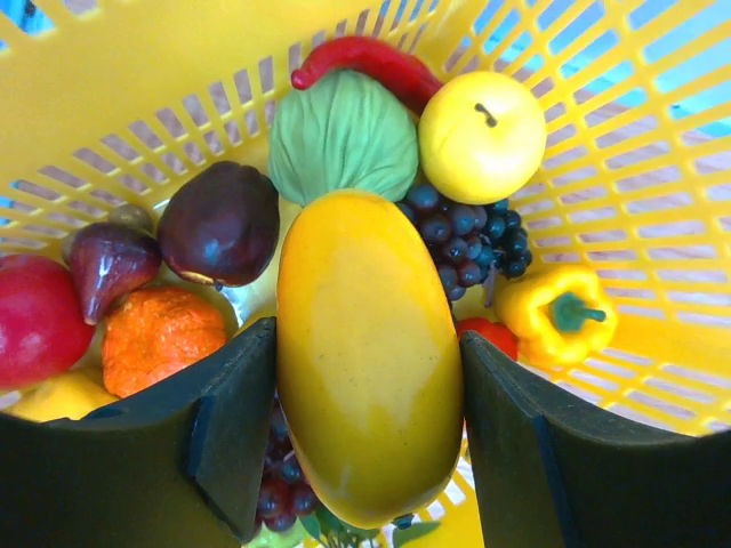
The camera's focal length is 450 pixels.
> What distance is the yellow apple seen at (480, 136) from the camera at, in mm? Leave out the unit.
258
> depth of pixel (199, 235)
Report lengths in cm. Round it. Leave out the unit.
26
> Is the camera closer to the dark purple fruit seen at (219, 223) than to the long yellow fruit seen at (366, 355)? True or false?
False.
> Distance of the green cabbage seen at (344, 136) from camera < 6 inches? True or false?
False.
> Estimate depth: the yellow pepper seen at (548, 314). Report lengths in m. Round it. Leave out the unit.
0.31
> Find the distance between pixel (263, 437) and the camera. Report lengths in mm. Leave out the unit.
126
